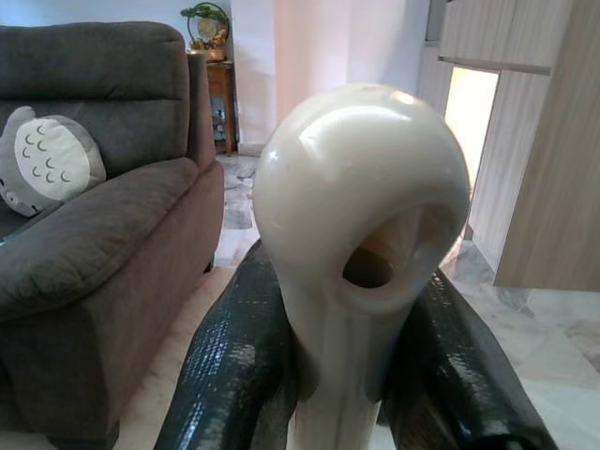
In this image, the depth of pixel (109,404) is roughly eighty-three centimetres.
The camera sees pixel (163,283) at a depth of ninety-six centimetres.
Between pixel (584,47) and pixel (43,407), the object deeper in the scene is pixel (584,47).
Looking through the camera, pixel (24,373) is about eighty-one centimetres away.
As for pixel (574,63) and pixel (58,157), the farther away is pixel (574,63).
